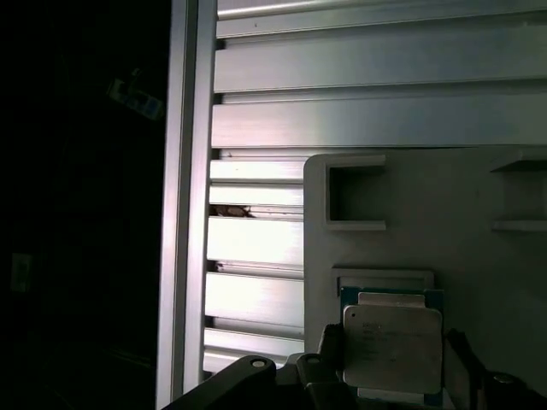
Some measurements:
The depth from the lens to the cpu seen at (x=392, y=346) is 15 centimeters.
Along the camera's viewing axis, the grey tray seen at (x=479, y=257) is 18 centimeters out.
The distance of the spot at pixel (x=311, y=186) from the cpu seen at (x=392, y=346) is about 10 centimeters.
